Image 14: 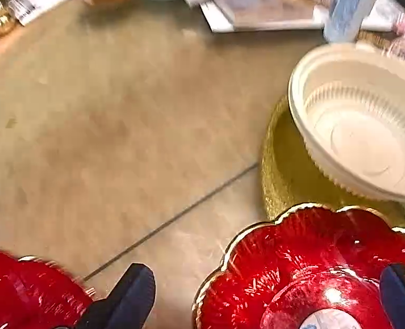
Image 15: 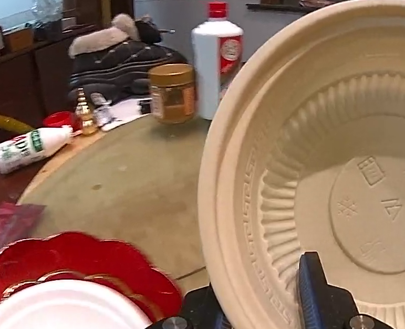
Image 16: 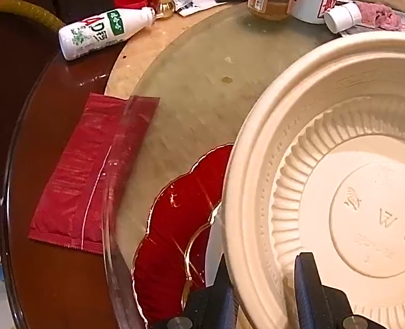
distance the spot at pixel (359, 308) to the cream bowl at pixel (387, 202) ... 5.2 centimeters.
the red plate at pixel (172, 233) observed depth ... 19.0 centimeters.
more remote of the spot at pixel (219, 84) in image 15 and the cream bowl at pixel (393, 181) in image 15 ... The spot at pixel (219, 84) in image 15.
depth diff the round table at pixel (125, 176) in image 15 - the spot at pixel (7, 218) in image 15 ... 8.7 centimeters.
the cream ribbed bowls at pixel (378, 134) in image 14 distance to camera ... 24.9 centimeters.
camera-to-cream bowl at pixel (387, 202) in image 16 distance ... 13.2 centimeters.
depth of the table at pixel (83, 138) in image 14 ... 27.5 centimeters.
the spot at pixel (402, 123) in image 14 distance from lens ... 24.5 centimeters.
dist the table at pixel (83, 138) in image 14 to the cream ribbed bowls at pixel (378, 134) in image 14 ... 25.8 centimeters.
